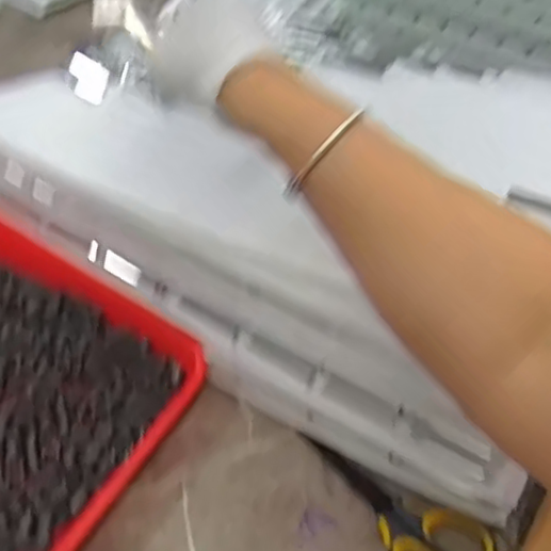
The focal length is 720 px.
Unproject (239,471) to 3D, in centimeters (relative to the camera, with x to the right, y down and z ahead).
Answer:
(-2.6, 14.1, 50.7)

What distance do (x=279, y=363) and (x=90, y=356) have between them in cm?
14.7

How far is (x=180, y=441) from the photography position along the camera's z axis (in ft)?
1.727

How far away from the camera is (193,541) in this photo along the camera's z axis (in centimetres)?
47.3

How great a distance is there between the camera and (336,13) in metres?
0.796

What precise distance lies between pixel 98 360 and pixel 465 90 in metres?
0.377

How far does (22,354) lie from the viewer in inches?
20.78

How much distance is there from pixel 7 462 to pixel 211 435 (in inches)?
5.66

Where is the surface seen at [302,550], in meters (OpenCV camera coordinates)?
(0.018, 0.184, 0.472)

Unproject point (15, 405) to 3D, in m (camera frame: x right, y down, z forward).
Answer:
(-0.185, 0.093, 0.505)

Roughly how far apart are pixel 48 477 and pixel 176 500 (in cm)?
8.8

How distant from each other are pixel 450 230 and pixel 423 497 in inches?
9.00

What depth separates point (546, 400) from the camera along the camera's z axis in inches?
11.60

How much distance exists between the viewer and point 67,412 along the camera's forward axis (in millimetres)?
514

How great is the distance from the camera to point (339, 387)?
19.37 inches

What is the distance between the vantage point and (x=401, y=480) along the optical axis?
1.634ft

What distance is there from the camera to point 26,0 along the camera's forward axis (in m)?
0.948

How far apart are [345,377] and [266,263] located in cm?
9.4
